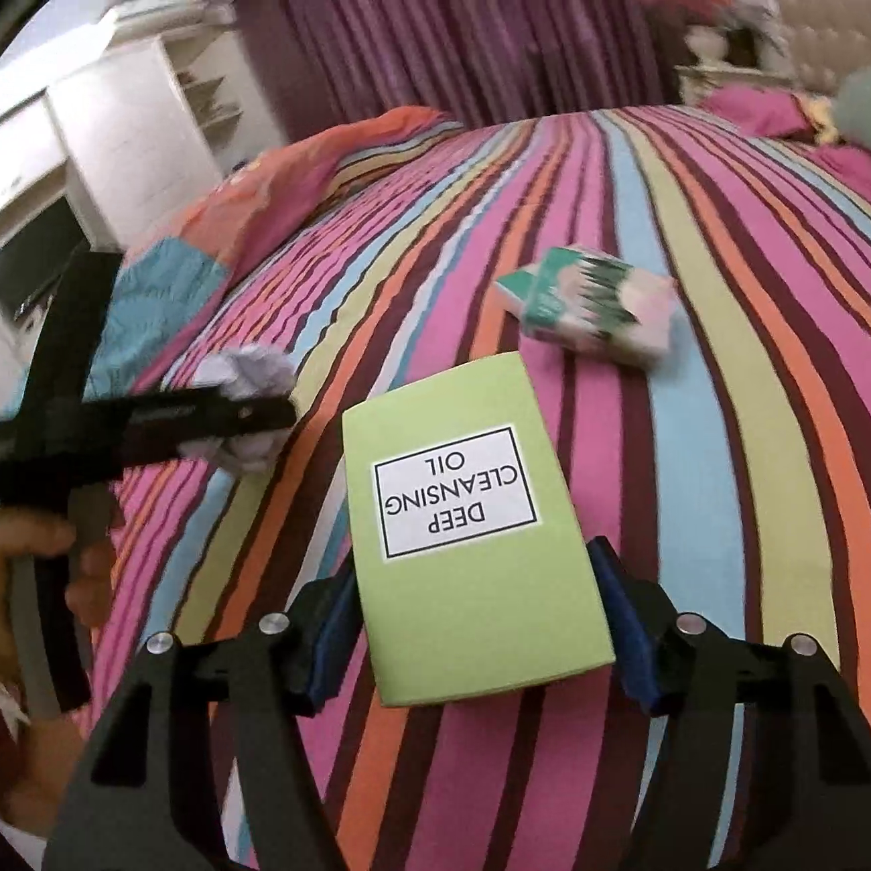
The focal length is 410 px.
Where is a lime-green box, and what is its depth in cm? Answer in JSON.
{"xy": [475, 604], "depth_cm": 8.8}
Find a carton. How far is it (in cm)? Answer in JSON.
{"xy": [592, 312], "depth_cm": 18.3}
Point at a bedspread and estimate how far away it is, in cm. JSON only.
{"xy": [810, 436], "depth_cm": 13.7}
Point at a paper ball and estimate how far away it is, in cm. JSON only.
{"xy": [246, 376], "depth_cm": 18.3}
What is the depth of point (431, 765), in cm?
10.5
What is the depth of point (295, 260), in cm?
50.9
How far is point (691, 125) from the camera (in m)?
0.580
